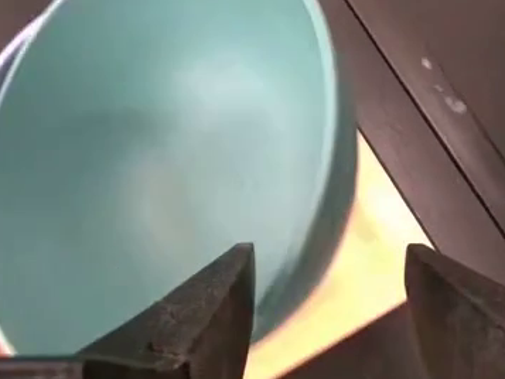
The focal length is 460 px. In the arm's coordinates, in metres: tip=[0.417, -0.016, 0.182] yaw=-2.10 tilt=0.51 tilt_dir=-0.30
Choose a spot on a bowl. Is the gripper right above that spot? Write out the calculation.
Bowl: at (167, 154)
Going straight down, the gripper lands at: (343, 256)
Error right in the picture ≈ -0.069 m
Error up in the picture ≈ 0.043 m
Picture right, in the arm's axes = (cos(yaw), sin(yaw)) = (cos(-2.10), sin(-2.10)) = (-0.505, -0.863)
Picture up, in the arm's axes = (-sin(yaw), cos(yaw)) = (0.863, -0.505)
Move = error right · picture right + error up · picture up = -0.069 · (-0.505, -0.863) + 0.043 · (0.863, -0.505) = (0.072, 0.038) m
New position = tip + move = (0.417, -0.016) + (0.072, 0.038) = (0.489, 0.022) m
Length of the move = √(0.072² + 0.038²) = 0.081 m
Lined up (within 0.02 m)? 0.081 ≥ 0.02, so no
